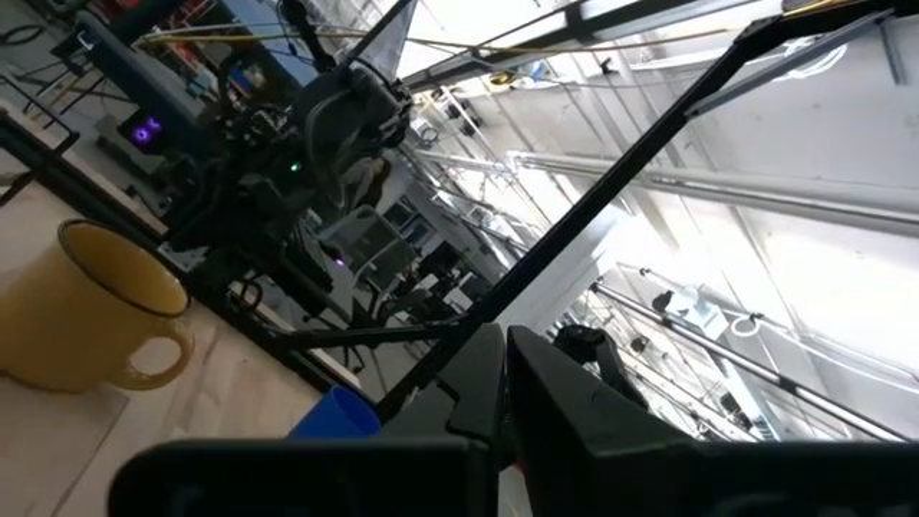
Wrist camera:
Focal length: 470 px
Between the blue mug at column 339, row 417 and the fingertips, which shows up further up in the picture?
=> the fingertips
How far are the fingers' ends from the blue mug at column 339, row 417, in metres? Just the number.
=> 0.443
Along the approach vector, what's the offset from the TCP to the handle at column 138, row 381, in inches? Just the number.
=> 7.8
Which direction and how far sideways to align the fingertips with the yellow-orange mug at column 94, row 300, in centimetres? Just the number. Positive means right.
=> -25.5
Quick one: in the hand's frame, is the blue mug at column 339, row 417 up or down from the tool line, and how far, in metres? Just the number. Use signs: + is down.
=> 0.272
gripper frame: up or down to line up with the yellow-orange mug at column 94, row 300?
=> down
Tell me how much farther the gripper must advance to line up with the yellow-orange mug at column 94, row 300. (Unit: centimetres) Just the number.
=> 18.0
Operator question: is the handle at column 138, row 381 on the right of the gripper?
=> no
